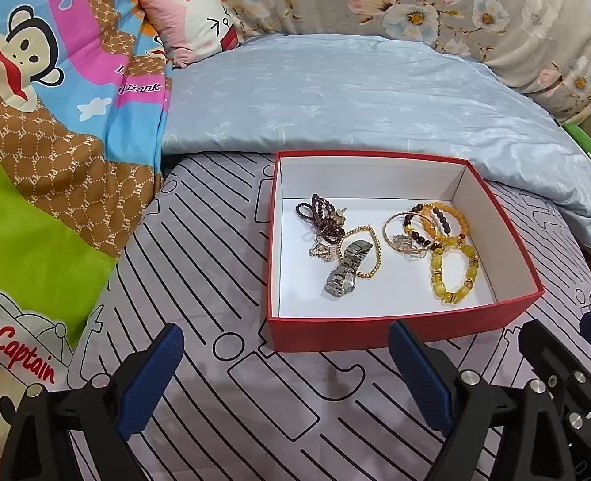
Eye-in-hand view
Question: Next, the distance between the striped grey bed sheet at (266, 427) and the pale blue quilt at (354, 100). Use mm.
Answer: Roughly 486 millimetres.

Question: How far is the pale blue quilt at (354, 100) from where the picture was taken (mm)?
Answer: I'd estimate 432 millimetres.

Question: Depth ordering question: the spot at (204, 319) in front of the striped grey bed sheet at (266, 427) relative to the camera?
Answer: No.

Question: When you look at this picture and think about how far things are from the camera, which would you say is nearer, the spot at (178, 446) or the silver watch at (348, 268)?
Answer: Should be the spot at (178, 446).

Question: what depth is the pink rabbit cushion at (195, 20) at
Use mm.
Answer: The pink rabbit cushion at (195, 20) sits about 586 millimetres away.

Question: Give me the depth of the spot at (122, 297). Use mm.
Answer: Estimated at 227 millimetres.

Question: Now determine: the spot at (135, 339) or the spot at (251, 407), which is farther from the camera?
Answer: The spot at (135, 339), I'd say.

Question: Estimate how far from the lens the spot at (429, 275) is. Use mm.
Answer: That's 245 millimetres.

